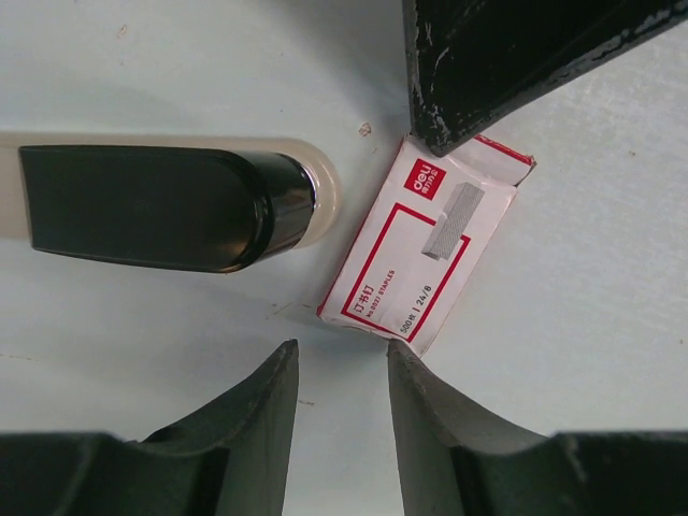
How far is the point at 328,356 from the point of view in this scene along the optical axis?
0.17 metres

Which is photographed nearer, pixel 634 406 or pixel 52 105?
pixel 52 105

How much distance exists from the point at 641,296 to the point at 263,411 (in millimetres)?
137

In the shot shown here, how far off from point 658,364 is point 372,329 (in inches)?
4.33

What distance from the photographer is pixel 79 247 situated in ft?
0.33

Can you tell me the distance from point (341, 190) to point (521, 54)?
0.07 m

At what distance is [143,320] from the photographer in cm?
16.7

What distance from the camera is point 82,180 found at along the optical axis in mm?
94

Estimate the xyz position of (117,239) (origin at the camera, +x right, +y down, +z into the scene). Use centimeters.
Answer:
(-5.3, -0.5, 9.5)

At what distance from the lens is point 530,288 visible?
15.0 centimetres

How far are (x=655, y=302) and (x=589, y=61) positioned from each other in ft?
0.36

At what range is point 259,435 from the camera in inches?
3.67

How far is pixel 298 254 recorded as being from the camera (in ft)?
0.50

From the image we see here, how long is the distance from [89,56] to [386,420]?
170 millimetres

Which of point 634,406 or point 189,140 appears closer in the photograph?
point 189,140

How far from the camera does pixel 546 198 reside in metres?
0.14

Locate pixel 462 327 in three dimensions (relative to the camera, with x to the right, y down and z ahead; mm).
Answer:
(43, 25, 157)

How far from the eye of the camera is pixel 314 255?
15.2cm

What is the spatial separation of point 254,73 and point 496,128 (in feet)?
0.26

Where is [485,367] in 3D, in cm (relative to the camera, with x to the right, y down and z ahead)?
(5.3, 4.1, 16.2)

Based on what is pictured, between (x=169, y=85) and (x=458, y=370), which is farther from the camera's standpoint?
(x=458, y=370)
